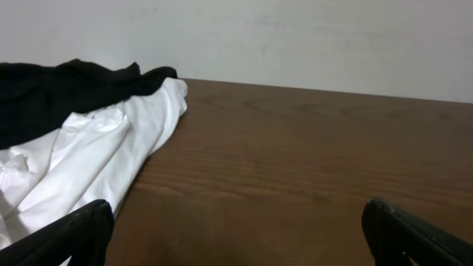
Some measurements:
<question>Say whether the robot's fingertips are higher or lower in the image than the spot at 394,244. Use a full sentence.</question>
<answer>The robot's fingertips are higher in the image.</answer>
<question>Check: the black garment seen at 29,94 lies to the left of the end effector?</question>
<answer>yep</answer>
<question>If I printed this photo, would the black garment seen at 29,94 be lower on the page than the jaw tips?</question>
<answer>Nope.</answer>
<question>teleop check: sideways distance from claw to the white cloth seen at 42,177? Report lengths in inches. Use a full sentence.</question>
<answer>Seen from the wrist camera, the white cloth seen at 42,177 is offset from the fingertips by 8 inches to the left.</answer>
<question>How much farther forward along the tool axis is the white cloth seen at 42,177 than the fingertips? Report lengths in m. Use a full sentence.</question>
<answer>The fingertips would draw even with the white cloth seen at 42,177 after a forward move of 0.15 metres.</answer>
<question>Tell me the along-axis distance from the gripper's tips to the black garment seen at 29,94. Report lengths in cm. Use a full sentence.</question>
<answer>The forward distance from the fingertips along the gripper's pointing direction to the black garment seen at 29,94 is 29 centimetres.</answer>
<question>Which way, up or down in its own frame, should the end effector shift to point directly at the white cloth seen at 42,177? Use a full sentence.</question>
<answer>To aim directly at the white cloth seen at 42,177, the end effector must shift, in its own frame, down.</answer>
